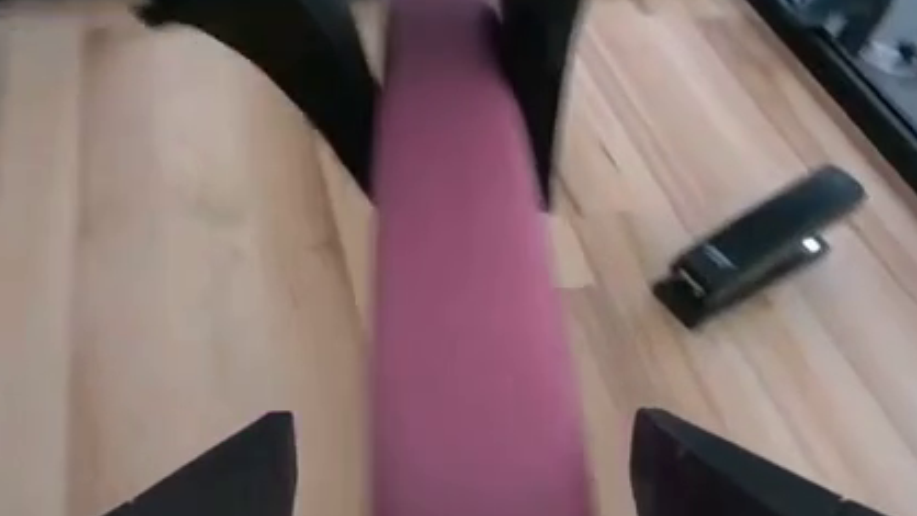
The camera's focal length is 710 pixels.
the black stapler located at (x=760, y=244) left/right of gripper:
right
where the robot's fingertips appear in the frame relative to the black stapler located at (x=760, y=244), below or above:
below
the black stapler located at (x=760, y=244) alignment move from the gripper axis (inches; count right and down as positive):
6.9, 1.5
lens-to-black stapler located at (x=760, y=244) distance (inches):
14.5
